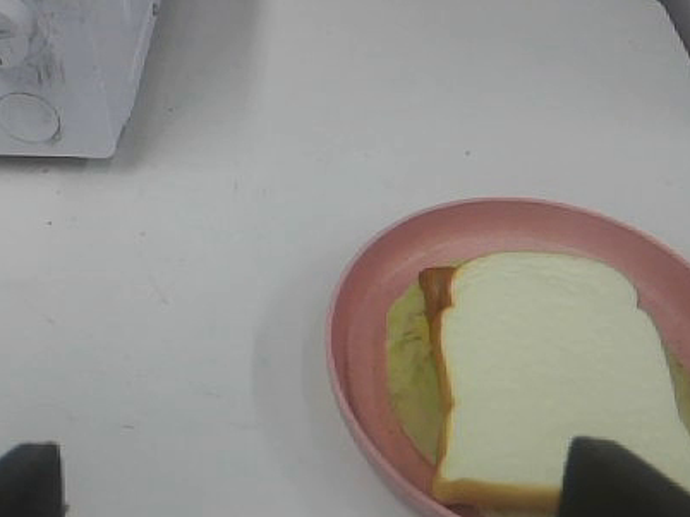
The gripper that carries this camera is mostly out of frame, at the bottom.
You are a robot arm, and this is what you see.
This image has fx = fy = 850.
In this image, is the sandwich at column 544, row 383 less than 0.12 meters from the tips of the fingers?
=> No.
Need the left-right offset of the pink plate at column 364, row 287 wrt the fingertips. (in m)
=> 0.033 meters to the right.
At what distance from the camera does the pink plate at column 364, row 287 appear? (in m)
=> 0.433 meters.
